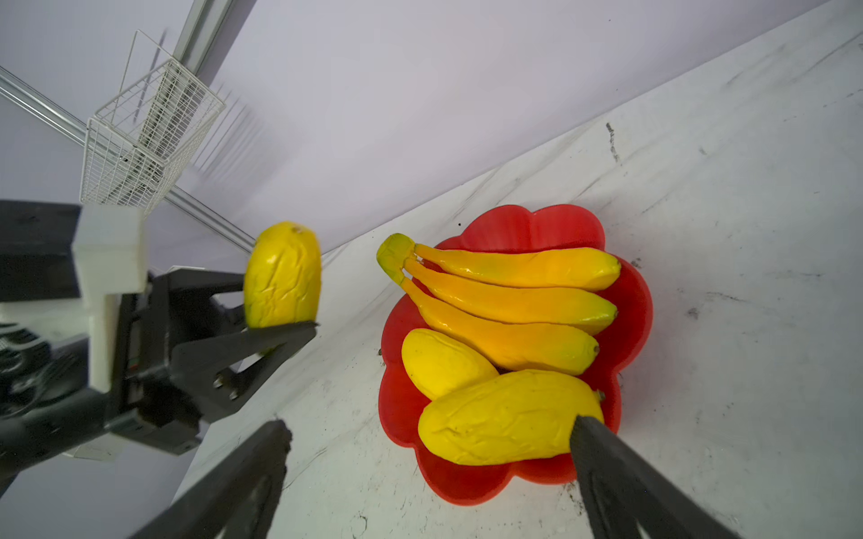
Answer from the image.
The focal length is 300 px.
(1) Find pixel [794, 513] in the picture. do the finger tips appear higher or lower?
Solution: higher
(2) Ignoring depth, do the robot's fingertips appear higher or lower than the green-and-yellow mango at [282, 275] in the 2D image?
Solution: lower
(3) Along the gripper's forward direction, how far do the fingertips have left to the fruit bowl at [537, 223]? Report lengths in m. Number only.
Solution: 0.223
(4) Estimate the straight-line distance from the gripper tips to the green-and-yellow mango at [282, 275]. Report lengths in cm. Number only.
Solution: 13.3
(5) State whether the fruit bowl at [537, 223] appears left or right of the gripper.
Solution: right
